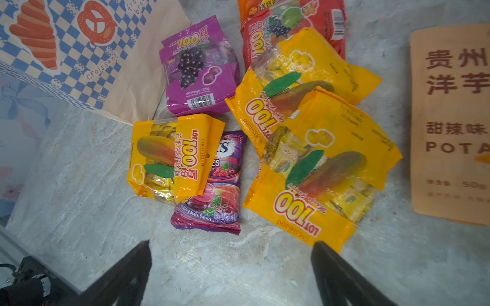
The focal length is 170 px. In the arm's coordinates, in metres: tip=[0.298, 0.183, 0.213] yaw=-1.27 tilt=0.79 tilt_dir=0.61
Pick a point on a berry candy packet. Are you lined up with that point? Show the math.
Berry candy packet: at (219, 190)
Spot straight below the gripper: (270, 221)
Error right in the picture: about -0.075 m
Error up in the picture: about 0.044 m
Picture right, in the arm's axes = (cos(yaw), sin(yaw)) = (cos(-1.27), sin(-1.27)) = (0.296, -0.955)
Picture up, in the arm's axes = (-sin(yaw), cos(yaw)) = (0.955, 0.296)
Move = error right * picture right + error up * picture up = -0.075 * (0.296, -0.955) + 0.044 * (0.955, 0.296) = (0.020, 0.085) m
Target = tip + move = (0.298, 0.183) + (0.020, 0.085) = (0.318, 0.268) m
Distance to move = sqrt(0.020^2 + 0.085^2) = 0.087 m
Lined up (within 0.02 m)? 0.087 >= 0.02, so no
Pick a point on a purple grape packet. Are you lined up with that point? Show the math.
Purple grape packet: at (201, 69)
Spot straight below the gripper: (270, 221)
Error right in the picture: about -0.106 m
Error up in the picture: about 0.244 m
Picture right, in the arm's axes = (cos(yaw), sin(yaw)) = (cos(-1.27), sin(-1.27)) = (0.296, -0.955)
Picture up, in the arm's axes = (-sin(yaw), cos(yaw)) = (0.955, 0.296)
Move = error right * picture right + error up * picture up = -0.106 * (0.296, -0.955) + 0.244 * (0.955, 0.296) = (0.202, 0.173) m
Target = tip + move = (0.298, 0.183) + (0.202, 0.173) = (0.500, 0.356) m
Distance to move = sqrt(0.202^2 + 0.173^2) = 0.266 m
Lined up (within 0.02 m)? 0.266 >= 0.02, so no
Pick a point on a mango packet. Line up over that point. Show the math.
Mango packet: at (172, 156)
Spot straight below the gripper: (270, 221)
Error right in the picture: about -0.154 m
Error up in the picture: about 0.096 m
Picture right, in the arm's axes = (cos(yaw), sin(yaw)) = (cos(-1.27), sin(-1.27)) = (0.296, -0.955)
Picture up, in the arm's axes = (-sin(yaw), cos(yaw)) = (0.955, 0.296)
Move = error right * picture right + error up * picture up = -0.154 * (0.296, -0.955) + 0.096 * (0.955, 0.296) = (0.046, 0.175) m
Target = tip + move = (0.298, 0.183) + (0.046, 0.175) = (0.344, 0.358) m
Distance to move = sqrt(0.046^2 + 0.175^2) = 0.181 m
Lined up before the move (within 0.02 m)? 0.181 >= 0.02, so no
